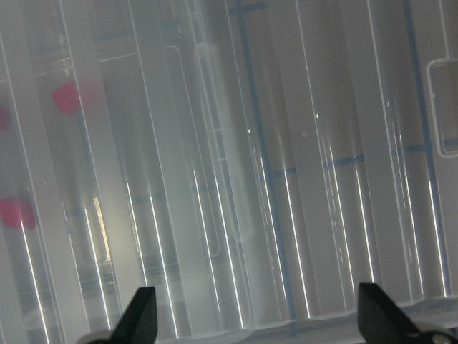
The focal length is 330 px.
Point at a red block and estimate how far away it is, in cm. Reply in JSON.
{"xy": [16, 211], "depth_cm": 48.4}
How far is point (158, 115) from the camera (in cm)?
47.6
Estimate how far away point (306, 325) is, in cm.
50.2
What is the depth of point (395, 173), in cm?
48.8
